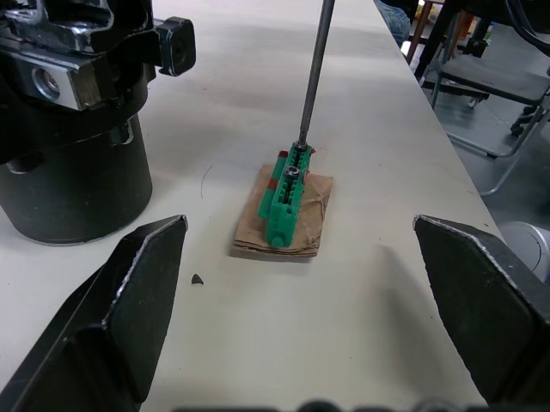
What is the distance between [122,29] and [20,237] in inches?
3.09

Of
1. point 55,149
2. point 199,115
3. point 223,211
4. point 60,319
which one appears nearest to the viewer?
point 60,319

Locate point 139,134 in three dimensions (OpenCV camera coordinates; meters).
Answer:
(-0.044, -0.022, 0.111)

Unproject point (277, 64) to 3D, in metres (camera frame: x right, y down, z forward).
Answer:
(0.002, -0.095, 0.235)

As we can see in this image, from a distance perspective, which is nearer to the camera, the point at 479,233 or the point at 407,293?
the point at 479,233

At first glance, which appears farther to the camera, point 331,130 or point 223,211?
point 331,130

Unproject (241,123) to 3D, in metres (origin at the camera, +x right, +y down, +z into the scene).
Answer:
(-0.017, -0.041, 0.175)

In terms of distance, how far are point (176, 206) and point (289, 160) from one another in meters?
0.04

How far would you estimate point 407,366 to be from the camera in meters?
0.09

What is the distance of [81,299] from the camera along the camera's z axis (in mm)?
61

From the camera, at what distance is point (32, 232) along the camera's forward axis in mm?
106

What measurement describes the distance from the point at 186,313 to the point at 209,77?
0.16m

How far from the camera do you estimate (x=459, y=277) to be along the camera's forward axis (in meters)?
0.08

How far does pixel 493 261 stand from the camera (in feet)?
0.23

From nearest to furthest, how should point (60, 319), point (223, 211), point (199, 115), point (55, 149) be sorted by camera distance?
point (60, 319), point (55, 149), point (223, 211), point (199, 115)

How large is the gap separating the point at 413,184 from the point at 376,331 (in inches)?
3.01

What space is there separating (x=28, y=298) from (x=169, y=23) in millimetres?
84

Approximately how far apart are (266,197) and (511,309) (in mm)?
75

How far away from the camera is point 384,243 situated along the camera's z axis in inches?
4.81

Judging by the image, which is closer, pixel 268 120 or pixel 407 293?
pixel 407 293

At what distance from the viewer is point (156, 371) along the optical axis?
0.273 ft

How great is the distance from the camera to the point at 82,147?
3.53 inches

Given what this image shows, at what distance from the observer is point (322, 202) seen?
0.13 metres
